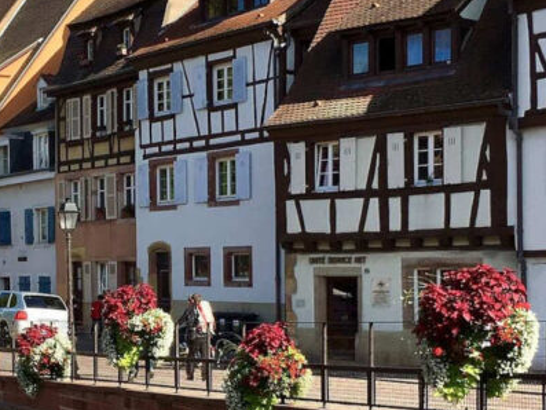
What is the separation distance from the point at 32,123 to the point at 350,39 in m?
17.5

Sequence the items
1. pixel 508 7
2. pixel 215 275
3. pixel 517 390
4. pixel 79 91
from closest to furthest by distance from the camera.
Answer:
pixel 517 390
pixel 508 7
pixel 215 275
pixel 79 91

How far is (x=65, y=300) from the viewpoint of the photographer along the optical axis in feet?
121

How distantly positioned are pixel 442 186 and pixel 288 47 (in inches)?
268

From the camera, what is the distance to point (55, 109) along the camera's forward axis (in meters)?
38.7

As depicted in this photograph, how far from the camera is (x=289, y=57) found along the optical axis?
2895cm

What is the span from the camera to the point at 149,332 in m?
22.1

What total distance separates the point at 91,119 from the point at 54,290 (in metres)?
5.94

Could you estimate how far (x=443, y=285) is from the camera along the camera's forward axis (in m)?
16.3

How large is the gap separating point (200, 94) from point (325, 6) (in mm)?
4648

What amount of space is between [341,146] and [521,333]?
10514 millimetres

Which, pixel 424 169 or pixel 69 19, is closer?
pixel 424 169

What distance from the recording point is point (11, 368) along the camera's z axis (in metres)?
27.5

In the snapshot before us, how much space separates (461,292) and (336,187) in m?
10.4

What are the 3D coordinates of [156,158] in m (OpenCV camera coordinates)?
(-3.19, -1.25, 33.00)

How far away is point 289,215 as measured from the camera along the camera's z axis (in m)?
26.8

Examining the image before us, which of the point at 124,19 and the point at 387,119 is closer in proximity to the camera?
the point at 387,119

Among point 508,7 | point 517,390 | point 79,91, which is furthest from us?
point 79,91

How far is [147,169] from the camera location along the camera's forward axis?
110 ft

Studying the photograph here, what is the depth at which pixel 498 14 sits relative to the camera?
2413 cm

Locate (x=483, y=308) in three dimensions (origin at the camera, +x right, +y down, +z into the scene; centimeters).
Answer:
(258, 127, 1529)

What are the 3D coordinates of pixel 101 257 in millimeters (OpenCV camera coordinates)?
(-5181, 1598, 36480)
